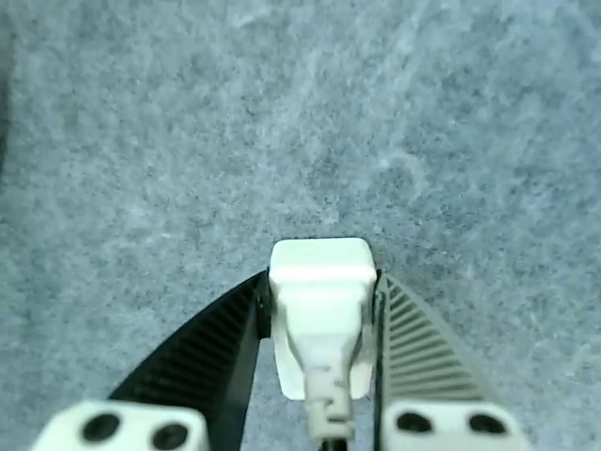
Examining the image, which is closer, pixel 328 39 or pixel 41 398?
pixel 328 39

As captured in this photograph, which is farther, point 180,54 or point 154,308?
point 154,308

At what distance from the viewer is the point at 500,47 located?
0.093 metres

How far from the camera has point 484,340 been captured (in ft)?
0.426

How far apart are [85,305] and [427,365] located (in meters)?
0.097

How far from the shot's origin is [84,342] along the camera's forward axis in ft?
0.434

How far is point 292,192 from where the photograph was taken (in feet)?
0.357

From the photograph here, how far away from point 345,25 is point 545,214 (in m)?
0.070

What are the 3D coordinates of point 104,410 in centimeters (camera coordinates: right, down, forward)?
(-3.4, 3.2, 7.4)

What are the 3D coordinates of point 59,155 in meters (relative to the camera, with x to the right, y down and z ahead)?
(-0.060, -0.018, 0.106)

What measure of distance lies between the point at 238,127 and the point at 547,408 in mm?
136

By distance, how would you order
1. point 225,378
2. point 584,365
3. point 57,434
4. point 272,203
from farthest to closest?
point 584,365
point 272,203
point 225,378
point 57,434

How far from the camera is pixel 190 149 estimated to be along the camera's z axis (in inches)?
4.11

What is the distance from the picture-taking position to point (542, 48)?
0.093 m

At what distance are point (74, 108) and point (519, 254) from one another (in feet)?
0.393

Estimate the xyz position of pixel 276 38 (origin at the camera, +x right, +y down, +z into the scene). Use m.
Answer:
(-0.005, -0.041, 0.093)

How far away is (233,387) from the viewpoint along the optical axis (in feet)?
0.301

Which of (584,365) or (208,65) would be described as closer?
(208,65)

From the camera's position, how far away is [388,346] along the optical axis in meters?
0.095

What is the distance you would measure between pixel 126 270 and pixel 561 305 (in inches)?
4.94

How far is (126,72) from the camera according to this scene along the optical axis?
97 mm

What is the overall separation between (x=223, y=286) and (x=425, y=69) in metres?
0.077

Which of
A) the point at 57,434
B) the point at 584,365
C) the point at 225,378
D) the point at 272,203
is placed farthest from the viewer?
the point at 584,365
